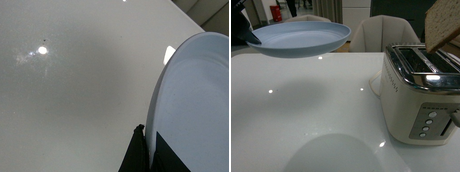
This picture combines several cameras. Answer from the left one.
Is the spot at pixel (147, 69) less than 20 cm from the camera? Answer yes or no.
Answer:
No.
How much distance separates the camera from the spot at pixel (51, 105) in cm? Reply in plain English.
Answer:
Its depth is about 30.7 cm.
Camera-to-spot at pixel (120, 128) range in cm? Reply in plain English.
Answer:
The camera is 35.9 cm from the spot at pixel (120, 128).
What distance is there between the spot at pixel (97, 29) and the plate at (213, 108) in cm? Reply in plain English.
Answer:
I get 31.8 cm.
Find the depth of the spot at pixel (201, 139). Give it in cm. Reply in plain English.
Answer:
The camera is 13.5 cm from the spot at pixel (201, 139).
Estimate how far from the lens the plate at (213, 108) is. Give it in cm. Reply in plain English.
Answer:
That's 15.5 cm.
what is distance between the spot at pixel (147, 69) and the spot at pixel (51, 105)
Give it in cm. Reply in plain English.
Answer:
My estimate is 25.0 cm.
